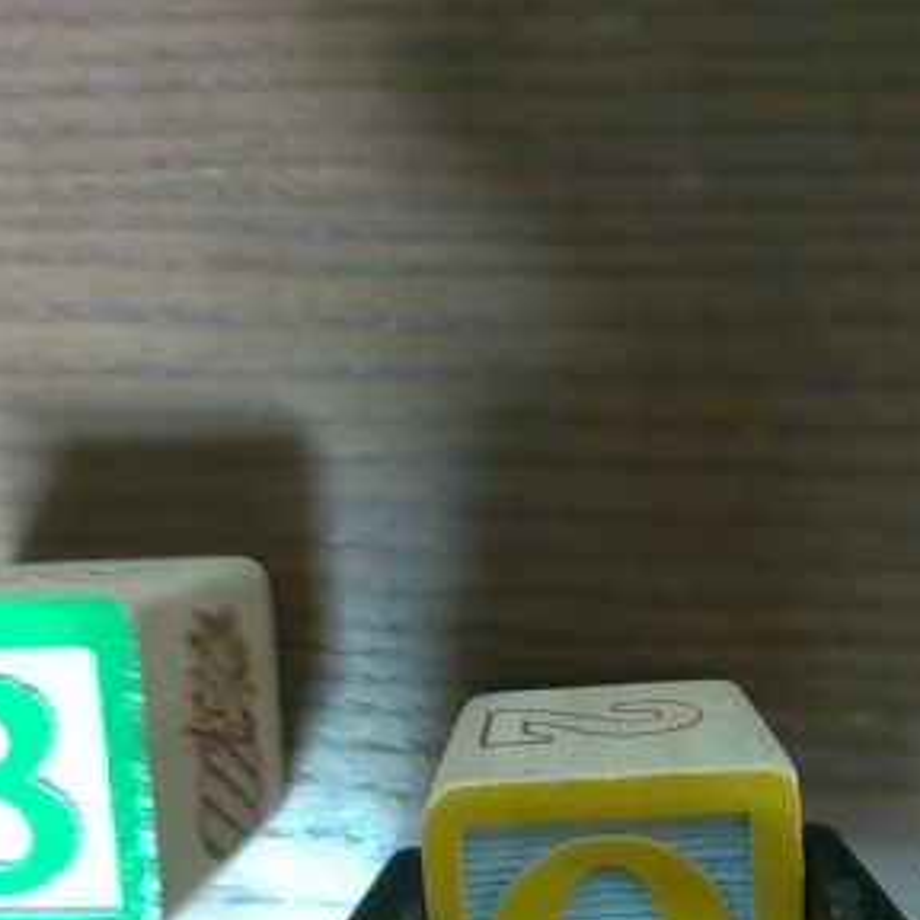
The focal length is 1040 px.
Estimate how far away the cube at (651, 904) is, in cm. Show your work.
Physical span ≈ 2.8 cm
Opposite edges: (430, 916), (800, 896)
Span in the image = √((800 − 430)² + (916 − 896)²) = 371 px
Distance from the camera = focal length × physical span / span in the image = 1040 × 2.8 / 371 = 7.8 cm
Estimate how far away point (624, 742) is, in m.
0.089
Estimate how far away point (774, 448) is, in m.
0.108
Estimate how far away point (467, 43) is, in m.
0.106
